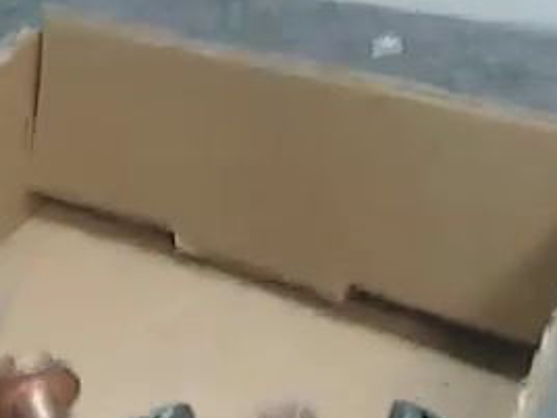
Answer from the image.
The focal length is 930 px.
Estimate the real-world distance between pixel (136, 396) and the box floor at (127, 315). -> about 27 mm
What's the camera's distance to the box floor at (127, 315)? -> about 230 mm
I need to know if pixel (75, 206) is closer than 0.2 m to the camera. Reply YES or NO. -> NO
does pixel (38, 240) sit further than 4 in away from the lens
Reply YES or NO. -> YES
